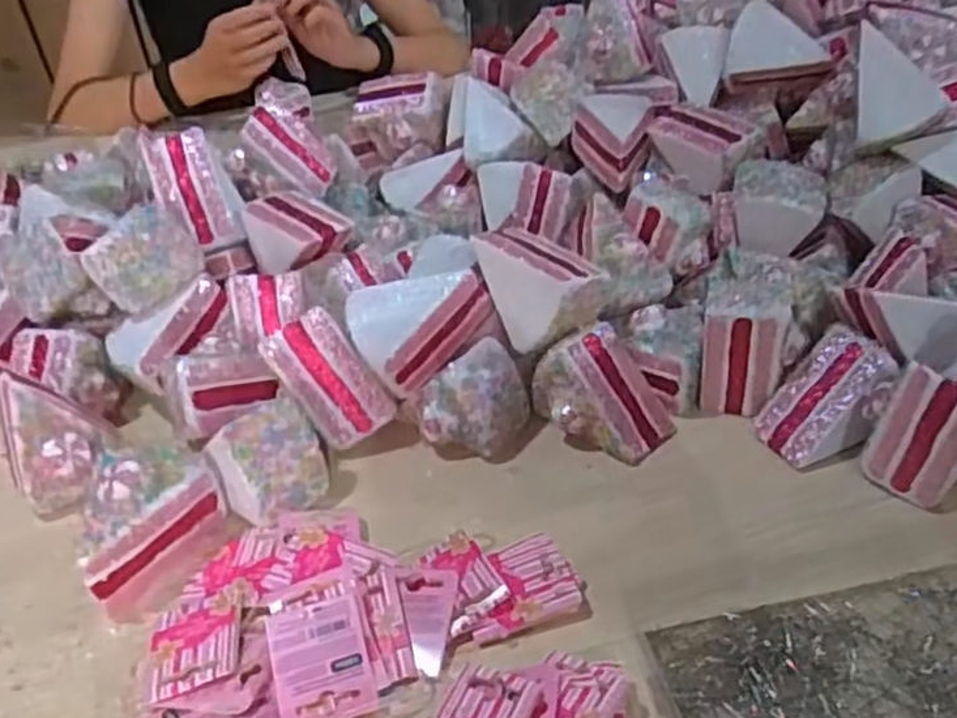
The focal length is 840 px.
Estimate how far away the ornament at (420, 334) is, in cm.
56.3
